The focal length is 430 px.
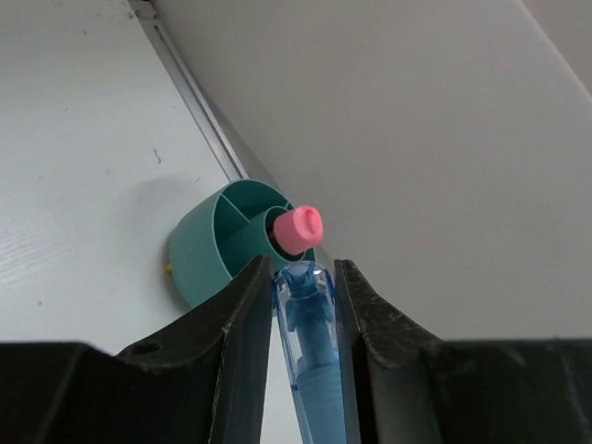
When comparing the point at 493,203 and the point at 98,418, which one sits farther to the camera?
the point at 493,203

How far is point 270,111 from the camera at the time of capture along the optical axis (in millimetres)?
635

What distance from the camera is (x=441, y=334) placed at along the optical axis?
62.2cm

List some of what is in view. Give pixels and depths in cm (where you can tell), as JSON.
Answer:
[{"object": "pink-topped cylinder", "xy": [296, 225], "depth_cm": 41.0}, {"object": "round teal organizer", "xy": [224, 247]}, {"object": "light blue capsule", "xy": [312, 368], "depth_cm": 14.8}, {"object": "metal rail", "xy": [191, 109], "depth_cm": 61.3}]

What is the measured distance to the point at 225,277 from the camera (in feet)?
1.313

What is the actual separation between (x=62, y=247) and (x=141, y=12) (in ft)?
1.260

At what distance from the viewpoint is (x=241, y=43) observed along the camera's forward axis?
24.52 inches

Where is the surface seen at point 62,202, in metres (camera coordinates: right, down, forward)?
(-0.217, -0.018, 0.411)

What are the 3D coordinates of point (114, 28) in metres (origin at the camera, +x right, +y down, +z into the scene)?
(-0.226, -0.241, 0.545)

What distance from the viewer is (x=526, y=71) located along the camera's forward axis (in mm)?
489

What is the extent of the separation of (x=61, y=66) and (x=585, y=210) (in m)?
0.626

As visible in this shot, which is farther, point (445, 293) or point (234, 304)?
point (445, 293)

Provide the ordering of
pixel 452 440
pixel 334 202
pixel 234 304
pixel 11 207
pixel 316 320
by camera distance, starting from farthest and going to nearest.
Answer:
pixel 334 202 → pixel 11 207 → pixel 316 320 → pixel 234 304 → pixel 452 440

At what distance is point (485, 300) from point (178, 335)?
0.583 meters

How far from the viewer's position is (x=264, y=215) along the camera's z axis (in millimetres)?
431

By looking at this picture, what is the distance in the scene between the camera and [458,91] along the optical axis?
524 mm

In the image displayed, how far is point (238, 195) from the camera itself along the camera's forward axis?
1.592 ft

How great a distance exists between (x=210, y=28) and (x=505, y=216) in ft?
1.620
